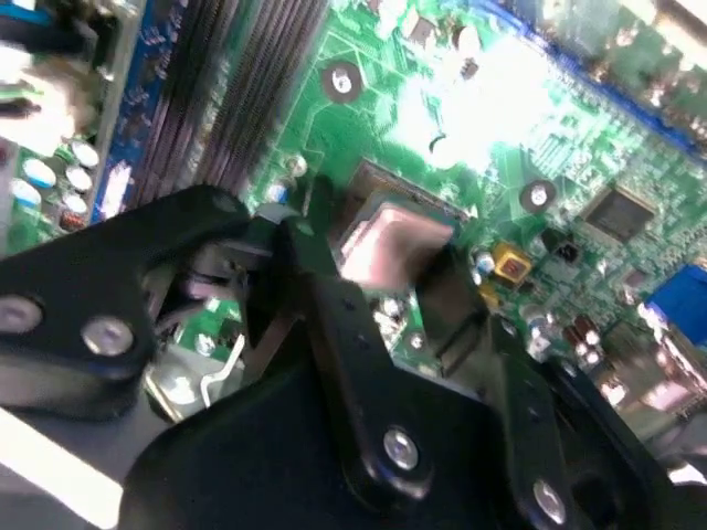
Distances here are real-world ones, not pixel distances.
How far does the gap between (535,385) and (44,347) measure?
9.0cm

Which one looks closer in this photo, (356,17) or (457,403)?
(457,403)

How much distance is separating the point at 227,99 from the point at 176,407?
0.456 feet

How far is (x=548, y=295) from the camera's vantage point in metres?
0.17

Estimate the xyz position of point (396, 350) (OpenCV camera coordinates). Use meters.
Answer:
(0.019, 0.038, 0.187)

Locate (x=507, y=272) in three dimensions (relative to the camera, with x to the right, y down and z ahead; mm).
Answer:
(55, 3, 156)

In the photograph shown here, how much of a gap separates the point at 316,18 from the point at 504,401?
105mm

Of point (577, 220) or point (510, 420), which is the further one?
point (577, 220)

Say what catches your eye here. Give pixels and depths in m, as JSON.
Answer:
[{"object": "cpu", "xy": [387, 233], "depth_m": 0.135}]

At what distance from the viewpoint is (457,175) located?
144 mm

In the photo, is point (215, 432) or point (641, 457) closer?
point (215, 432)

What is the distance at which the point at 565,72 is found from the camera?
12.6 cm

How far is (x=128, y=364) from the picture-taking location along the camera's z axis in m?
0.06

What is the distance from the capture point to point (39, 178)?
0.441 ft

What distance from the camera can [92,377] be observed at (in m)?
0.06

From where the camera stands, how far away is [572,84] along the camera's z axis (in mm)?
128

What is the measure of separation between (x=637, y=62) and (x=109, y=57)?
121mm

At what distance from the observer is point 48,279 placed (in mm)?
68
